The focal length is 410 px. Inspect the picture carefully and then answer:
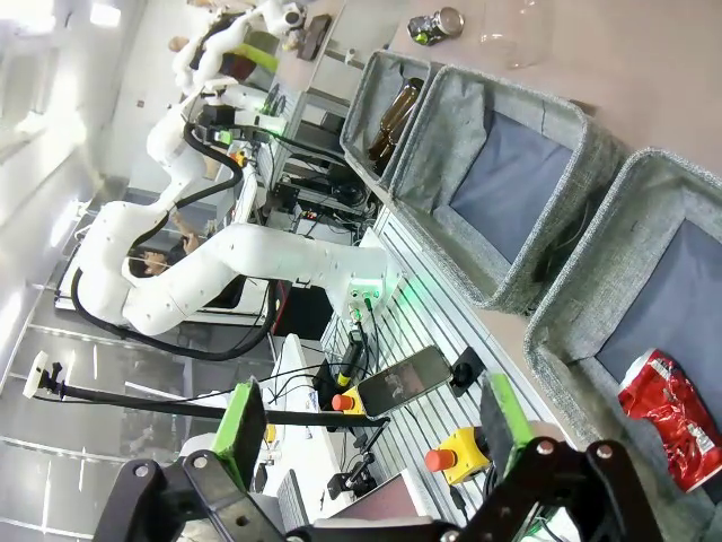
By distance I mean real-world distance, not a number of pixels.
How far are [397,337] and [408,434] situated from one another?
223 mm

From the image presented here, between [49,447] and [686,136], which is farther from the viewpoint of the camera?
[49,447]

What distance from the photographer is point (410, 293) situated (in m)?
0.92

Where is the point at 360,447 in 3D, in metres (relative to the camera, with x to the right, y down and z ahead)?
(-0.003, 0.406, 0.937)

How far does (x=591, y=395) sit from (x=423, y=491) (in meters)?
0.49

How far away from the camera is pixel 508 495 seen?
0.08 m

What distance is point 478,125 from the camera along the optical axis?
54.6 centimetres

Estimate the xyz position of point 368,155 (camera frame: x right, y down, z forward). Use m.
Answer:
(0.014, -0.254, 0.810)

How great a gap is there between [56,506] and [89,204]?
136.59 inches

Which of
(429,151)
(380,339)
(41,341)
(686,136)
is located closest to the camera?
(686,136)

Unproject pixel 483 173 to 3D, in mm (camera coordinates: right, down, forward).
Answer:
(174, -151, 553)

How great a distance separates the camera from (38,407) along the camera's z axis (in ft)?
7.71

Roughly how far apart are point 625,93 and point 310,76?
1904 mm

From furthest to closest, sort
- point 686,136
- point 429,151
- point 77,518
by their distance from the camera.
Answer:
point 77,518 → point 429,151 → point 686,136

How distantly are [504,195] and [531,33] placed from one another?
0.26 metres

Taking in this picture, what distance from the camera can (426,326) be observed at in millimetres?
840

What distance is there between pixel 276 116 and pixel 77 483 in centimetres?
290.5

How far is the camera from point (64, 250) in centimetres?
356.7

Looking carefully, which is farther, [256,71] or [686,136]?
[256,71]

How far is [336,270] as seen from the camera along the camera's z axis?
964 mm

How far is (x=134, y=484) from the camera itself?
8.4cm

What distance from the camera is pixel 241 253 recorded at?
837 mm

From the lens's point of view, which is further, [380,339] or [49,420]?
[49,420]
